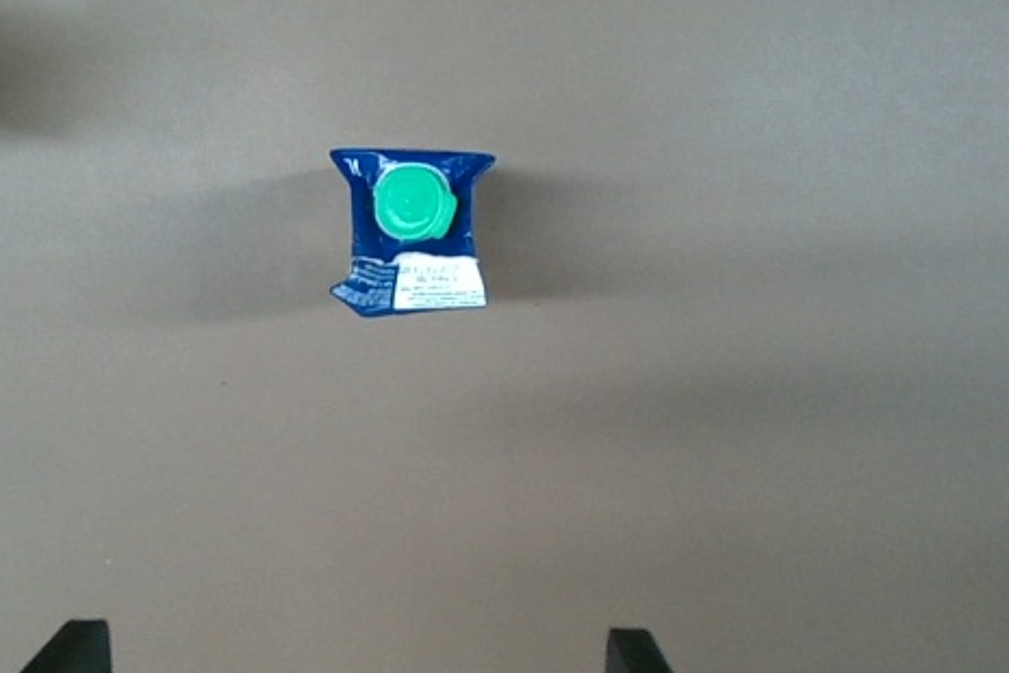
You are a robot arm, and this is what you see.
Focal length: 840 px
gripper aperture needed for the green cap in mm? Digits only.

34

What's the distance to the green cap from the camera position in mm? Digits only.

346

